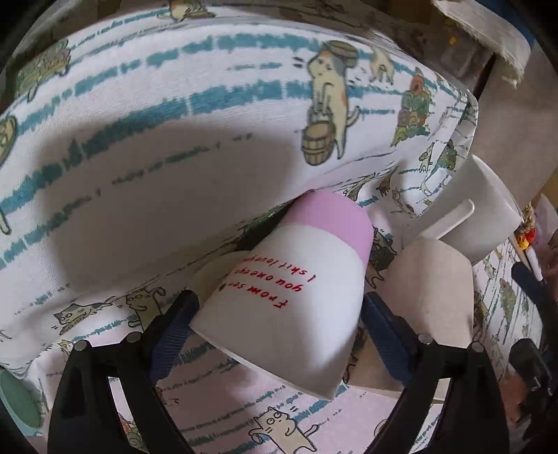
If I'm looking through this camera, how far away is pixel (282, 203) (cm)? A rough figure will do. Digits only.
11
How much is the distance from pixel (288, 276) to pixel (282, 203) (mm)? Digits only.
39
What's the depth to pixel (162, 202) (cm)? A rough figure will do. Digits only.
6
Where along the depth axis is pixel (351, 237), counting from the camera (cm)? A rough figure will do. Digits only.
11
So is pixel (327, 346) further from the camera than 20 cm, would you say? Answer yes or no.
no
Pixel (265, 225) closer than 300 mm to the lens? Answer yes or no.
yes
